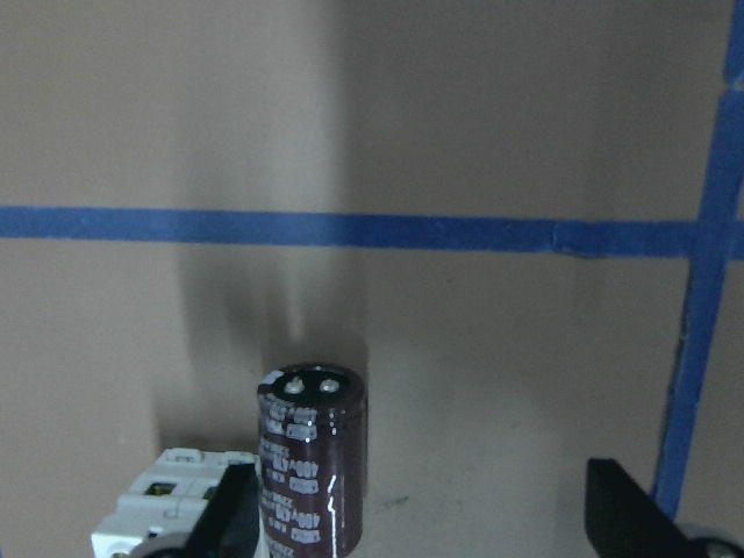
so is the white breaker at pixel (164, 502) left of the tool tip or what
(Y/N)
Y

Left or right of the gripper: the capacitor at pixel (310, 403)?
left

